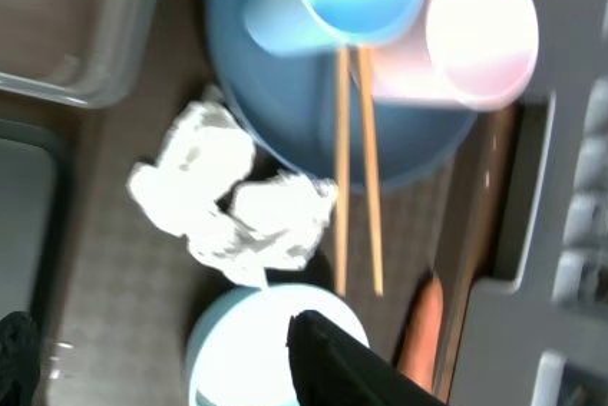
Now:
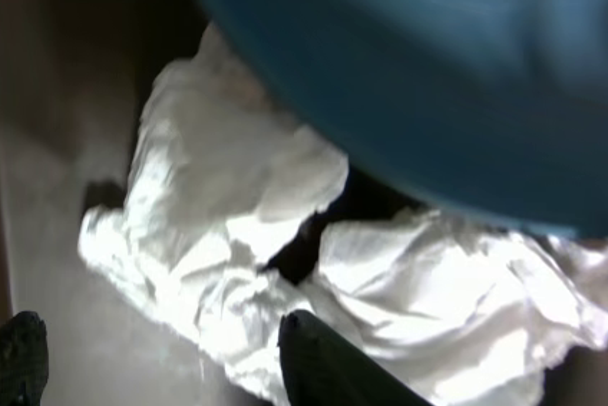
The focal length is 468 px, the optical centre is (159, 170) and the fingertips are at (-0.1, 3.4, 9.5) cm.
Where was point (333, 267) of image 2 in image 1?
[240, 204]
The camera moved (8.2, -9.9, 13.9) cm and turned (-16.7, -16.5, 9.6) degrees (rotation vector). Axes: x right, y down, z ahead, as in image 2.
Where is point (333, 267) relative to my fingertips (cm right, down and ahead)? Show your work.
Match in image 1: (240, 204)
Lens distortion: small
Corrected for the turn = (240, 204) rotated by (16.7, 16.5, -9.6) degrees = (388, 33)
Disparity in y = 33 - 267 = -234 px
Pixels from centre = 33 - 170 = -137 px
Depth = (focal length × move down - pixels from centre × move ahead) / disparity = (468 × (-9.9) - (-137) × 13.9) / (-234) = (-4633.2 - (-1904.3)) / (-234) = -2728.9 / (-234) = 11.7 cm
Right of the camera = (x - centre x) × depth / focal length = (333 - 159) × 11.7 / 468 = 4.3 cm
Down from the camera = (y - centre y) × depth / focal length = (267 - 170) × 11.7 / 468 = 2.4 cm
Offset = (right, down, depth) - fingertips = (4.3, 2.4, 11.7) - (-0.1, 3.4, 9.5) = (4.4, -1.0, 2.2) cm
Between the fingers? no
